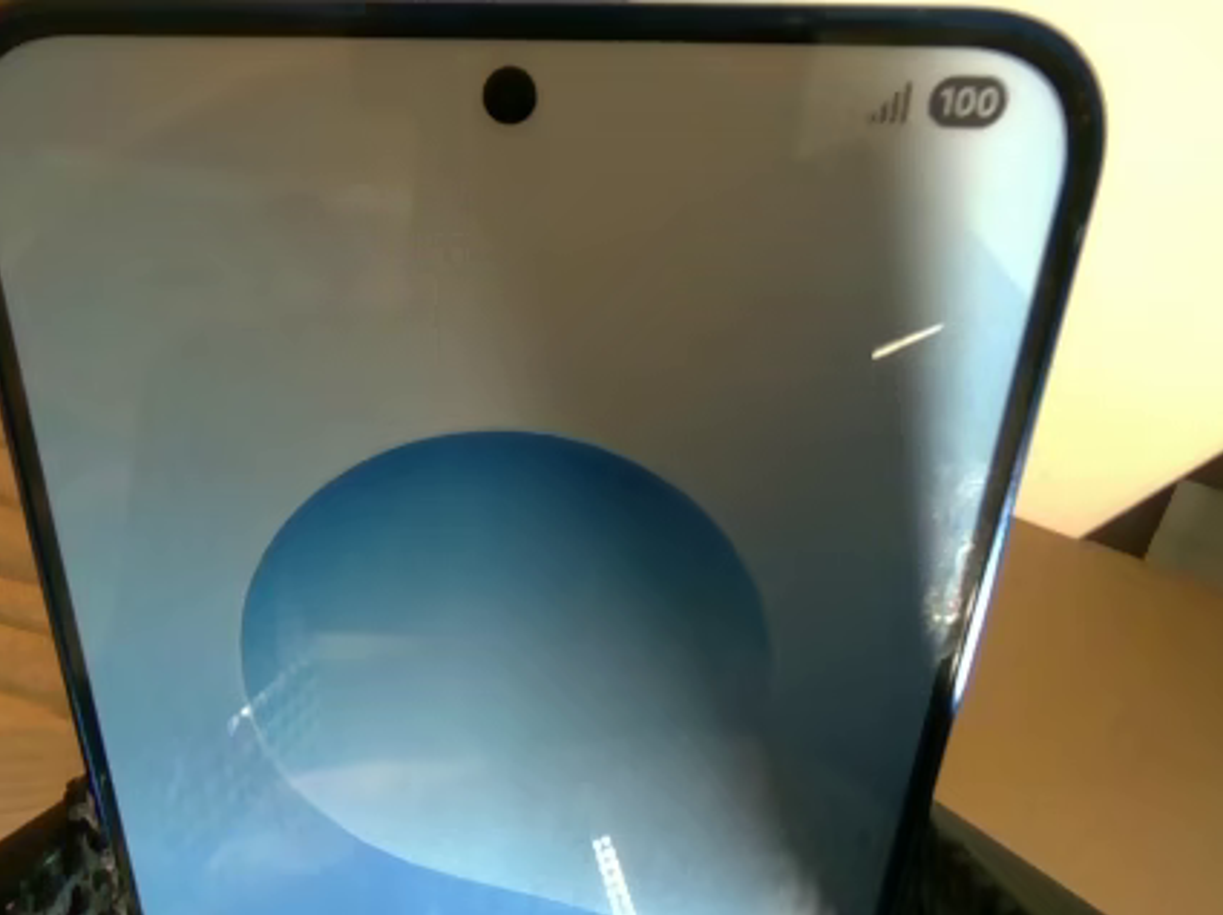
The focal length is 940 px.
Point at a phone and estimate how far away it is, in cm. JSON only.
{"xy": [519, 312], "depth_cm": 6.7}
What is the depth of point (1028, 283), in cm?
6.4
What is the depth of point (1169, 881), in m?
0.770
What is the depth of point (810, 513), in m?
0.072
